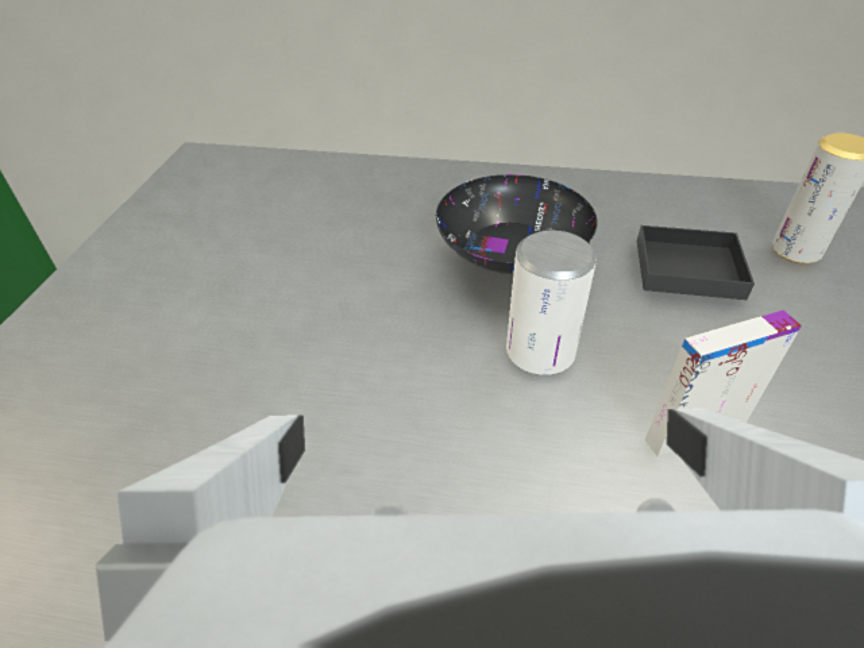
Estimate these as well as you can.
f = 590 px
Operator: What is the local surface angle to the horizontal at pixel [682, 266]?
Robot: 0 deg
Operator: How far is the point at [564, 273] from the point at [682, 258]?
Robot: 10.9 inches
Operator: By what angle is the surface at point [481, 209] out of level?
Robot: 38 deg
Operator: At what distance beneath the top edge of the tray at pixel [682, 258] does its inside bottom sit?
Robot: 0.8 inches
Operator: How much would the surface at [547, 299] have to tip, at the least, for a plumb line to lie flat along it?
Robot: 0 deg
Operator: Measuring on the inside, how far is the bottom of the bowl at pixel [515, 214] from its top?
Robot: 1.7 inches
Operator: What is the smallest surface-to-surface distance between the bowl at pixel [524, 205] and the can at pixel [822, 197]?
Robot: 8.3 inches
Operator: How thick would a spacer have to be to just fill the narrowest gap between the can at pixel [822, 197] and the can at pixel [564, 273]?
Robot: 11.5 inches
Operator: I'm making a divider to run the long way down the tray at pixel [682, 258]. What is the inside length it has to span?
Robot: 4.0 inches
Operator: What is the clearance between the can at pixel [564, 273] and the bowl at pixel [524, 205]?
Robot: 1.7 inches
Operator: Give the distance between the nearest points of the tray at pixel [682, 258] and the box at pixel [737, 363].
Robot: 6.2 inches
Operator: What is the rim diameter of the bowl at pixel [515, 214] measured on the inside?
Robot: 6.9 inches
